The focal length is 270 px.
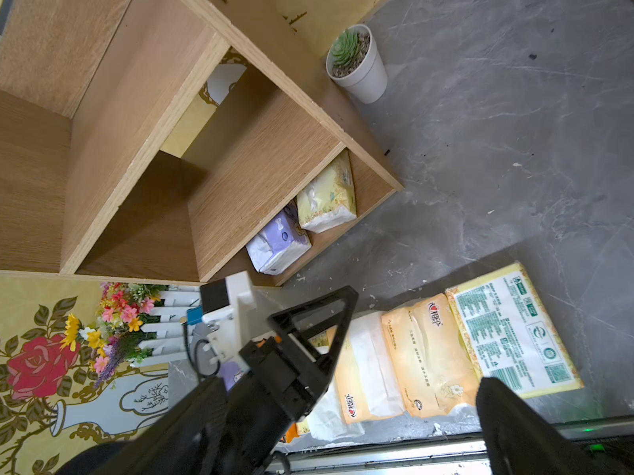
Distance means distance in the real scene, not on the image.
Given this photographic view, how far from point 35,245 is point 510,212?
56.2cm

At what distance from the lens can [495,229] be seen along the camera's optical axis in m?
0.337

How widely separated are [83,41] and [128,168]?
26.6cm

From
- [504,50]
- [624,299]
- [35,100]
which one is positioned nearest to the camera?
[624,299]

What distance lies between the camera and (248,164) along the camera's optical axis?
0.407 m

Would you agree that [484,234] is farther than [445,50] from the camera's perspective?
No

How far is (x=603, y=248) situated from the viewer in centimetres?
26.7

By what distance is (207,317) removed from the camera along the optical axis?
9.93 inches

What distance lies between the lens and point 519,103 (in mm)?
346

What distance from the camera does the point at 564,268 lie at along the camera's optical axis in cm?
28.6

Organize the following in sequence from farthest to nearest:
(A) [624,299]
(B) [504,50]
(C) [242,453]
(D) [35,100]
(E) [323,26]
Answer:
(E) [323,26] → (D) [35,100] → (B) [504,50] → (A) [624,299] → (C) [242,453]

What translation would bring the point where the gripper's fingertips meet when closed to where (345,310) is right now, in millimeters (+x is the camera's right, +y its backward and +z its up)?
(15, -138, -8)

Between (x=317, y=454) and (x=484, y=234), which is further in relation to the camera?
(x=317, y=454)

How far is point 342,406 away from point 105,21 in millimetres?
572

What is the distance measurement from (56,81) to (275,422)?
1.671ft

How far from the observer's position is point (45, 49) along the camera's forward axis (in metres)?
0.387

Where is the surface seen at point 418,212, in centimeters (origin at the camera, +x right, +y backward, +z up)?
(16.3, -40.8, 3.6)

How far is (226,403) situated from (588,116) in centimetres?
46.2

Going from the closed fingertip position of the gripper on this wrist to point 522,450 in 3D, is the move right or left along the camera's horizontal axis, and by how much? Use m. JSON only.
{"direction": "right", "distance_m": 0.044}

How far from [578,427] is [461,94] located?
43.1 centimetres

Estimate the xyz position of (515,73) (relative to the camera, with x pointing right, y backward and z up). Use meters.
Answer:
(0.287, -0.356, 0.222)

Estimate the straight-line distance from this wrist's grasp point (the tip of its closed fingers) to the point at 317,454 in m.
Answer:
0.454

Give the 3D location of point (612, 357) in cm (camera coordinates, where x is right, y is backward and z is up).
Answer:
(31.4, -24.8, -11.9)

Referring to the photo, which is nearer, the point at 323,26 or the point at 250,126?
the point at 250,126

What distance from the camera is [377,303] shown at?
423mm

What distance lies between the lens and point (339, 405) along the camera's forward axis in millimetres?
377

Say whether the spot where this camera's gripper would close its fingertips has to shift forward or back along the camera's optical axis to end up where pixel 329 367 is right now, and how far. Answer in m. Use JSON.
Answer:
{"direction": "forward", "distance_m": 0.103}
